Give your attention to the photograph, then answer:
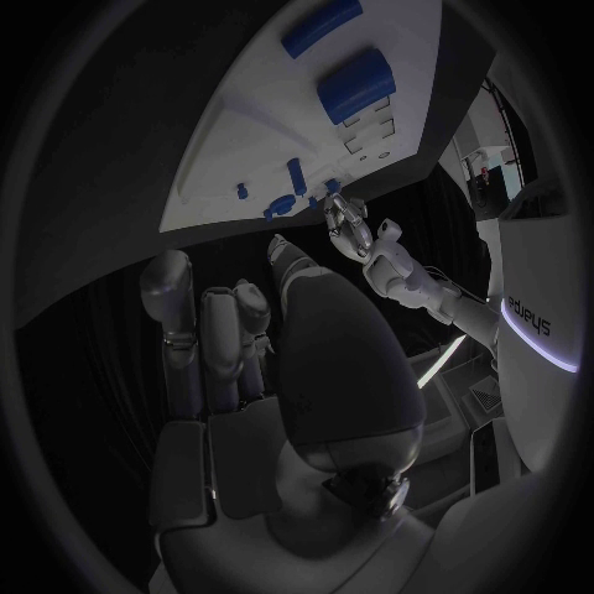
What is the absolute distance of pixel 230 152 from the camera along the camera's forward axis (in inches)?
4.97

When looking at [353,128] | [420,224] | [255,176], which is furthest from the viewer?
[420,224]

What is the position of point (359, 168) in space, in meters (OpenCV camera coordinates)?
(0.145, -0.217, 0.302)

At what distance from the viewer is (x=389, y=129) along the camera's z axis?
0.15m

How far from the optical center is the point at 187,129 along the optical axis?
0.316 feet

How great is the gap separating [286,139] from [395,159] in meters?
0.30

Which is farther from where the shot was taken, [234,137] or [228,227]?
[228,227]

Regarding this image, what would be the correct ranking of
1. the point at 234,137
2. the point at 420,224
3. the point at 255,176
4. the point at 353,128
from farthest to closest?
the point at 420,224
the point at 255,176
the point at 353,128
the point at 234,137

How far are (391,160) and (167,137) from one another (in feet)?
1.32

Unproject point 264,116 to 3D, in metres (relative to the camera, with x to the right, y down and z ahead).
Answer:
(-0.024, -0.124, 0.112)

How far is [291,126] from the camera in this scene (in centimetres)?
13.9

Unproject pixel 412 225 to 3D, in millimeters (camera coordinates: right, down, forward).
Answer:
(1043, -480, 1171)

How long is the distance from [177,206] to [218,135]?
0.12m

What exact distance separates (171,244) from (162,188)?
6.89 inches

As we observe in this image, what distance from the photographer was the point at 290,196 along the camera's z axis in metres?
0.33

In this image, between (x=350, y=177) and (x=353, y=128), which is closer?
(x=353, y=128)

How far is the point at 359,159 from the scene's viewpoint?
0.815 feet

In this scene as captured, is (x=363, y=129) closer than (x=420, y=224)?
Yes

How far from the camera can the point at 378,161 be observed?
0.918ft

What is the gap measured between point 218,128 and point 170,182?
9.3 cm

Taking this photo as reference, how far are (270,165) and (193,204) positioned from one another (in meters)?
0.12

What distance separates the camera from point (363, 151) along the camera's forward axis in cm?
22.4

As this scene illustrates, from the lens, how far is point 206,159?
116mm
